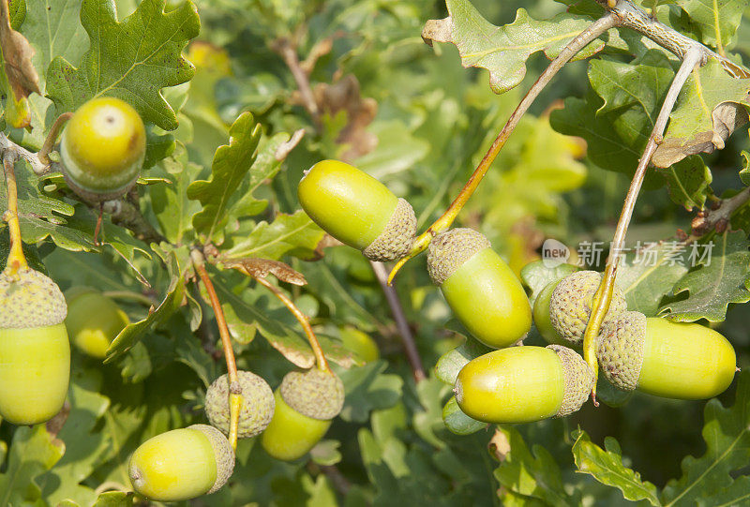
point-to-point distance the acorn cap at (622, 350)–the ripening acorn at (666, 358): 1 centimeter
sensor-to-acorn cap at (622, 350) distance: 21 centimeters
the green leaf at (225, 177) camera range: 25 centimeters
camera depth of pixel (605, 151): 27 centimeters
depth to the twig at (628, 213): 22 centimeters
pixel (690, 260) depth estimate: 26 centimeters
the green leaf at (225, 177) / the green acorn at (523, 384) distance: 9 centimeters
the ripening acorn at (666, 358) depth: 22 centimeters
